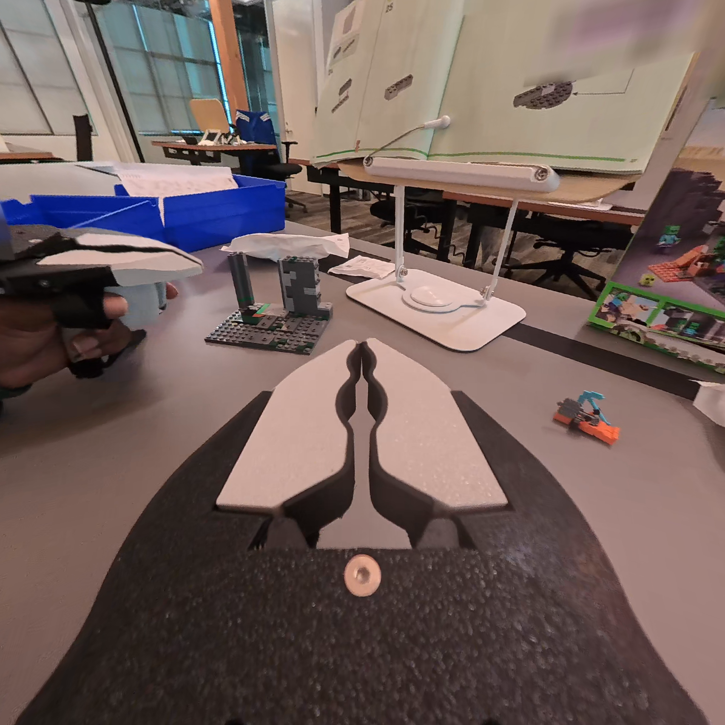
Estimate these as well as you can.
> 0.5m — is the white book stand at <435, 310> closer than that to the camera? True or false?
true
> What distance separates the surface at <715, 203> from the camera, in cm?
It's 29.2cm away.
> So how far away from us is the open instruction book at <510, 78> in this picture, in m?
About 0.288m from the camera.
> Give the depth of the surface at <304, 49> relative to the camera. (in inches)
Somewhere near 172.4in.
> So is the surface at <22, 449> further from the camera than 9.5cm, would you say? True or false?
true
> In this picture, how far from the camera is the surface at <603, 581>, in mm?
Maybe 52mm.
